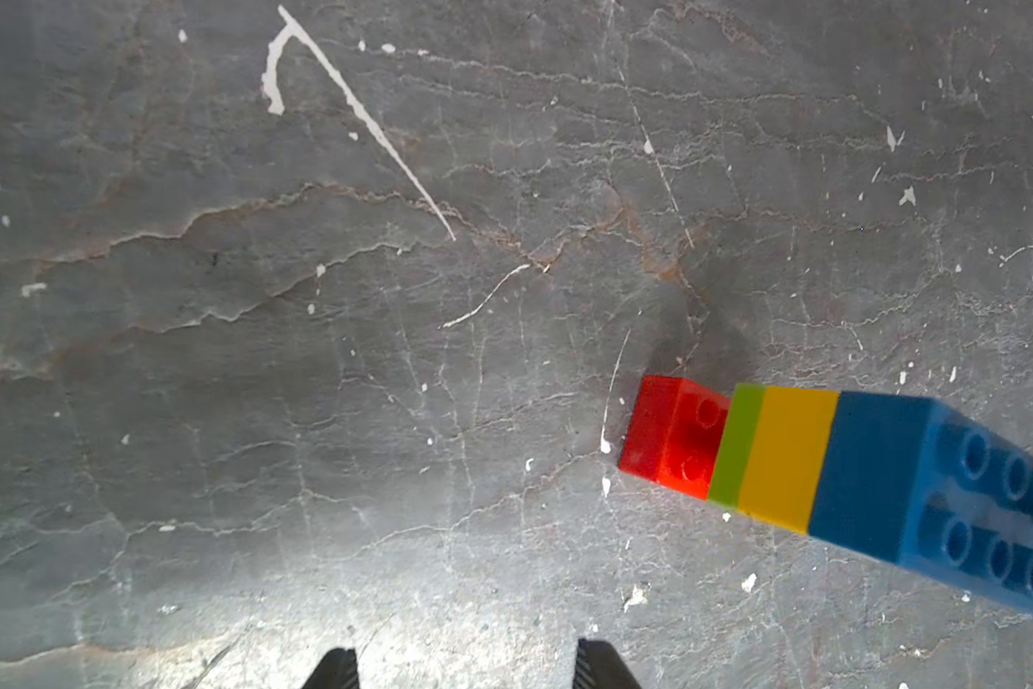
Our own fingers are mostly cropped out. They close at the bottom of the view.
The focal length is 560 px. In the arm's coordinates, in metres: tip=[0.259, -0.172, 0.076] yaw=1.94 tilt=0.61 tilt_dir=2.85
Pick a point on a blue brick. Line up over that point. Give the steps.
Blue brick: at (986, 529)
Going straight down, the gripper lands at: (375, 566)
Gap right in the picture ≈ 0.119 m
Gap up in the picture ≈ 0.016 m
Picture right, in the arm's axes = (cos(yaw), sin(yaw)) = (cos(1.94), sin(1.94)) = (-0.361, 0.933)
Picture up, in the arm's axes = (-sin(yaw), cos(yaw)) = (-0.933, -0.361)
Move = gap right × picture right + gap up × picture up = 0.119 × (-0.361, 0.933) + 0.016 × (-0.933, -0.361) = (-0.058, 0.105) m
Goal = tip + move = (0.259, -0.172) + (-0.058, 0.105) = (0.201, -0.067) m
Distance to move = √((-0.058)² + 0.105²) = 0.120 m
Already lined up (within 0.02 m)? 0.120 ≥ 0.02, so no
